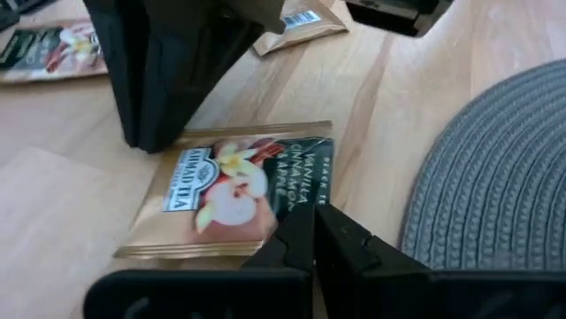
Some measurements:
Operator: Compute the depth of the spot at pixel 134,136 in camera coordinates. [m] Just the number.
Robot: 0.113
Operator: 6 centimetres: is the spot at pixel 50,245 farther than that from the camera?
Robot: Yes.
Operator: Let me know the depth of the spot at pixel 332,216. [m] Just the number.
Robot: 0.089
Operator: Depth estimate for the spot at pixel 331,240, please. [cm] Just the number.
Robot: 7.7
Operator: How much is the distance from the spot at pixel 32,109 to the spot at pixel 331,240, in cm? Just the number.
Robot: 15.4
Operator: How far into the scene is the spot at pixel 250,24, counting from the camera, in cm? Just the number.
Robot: 11.6
